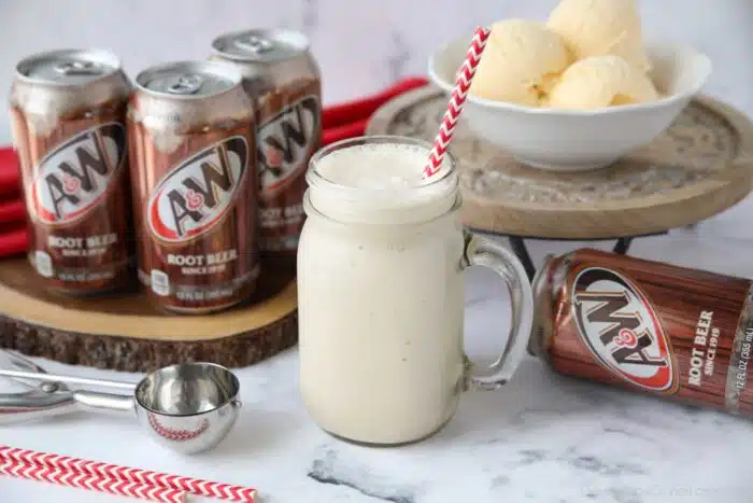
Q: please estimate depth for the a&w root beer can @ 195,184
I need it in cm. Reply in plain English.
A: 85.0 cm from the camera.
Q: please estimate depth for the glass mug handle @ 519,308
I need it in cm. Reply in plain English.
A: 80.9 cm from the camera.
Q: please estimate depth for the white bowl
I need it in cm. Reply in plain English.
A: 87.6 cm from the camera.
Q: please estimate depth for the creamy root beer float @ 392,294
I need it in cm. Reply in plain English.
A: 77.8 cm from the camera.
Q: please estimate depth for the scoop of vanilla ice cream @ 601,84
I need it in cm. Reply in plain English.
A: 87.1 cm from the camera.
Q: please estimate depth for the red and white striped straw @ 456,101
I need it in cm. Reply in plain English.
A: 76.9 cm from the camera.
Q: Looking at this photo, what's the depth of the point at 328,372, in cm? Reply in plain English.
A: It's roughly 80.4 cm from the lens.
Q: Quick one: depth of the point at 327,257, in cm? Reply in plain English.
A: Roughly 78.2 cm from the viewpoint.
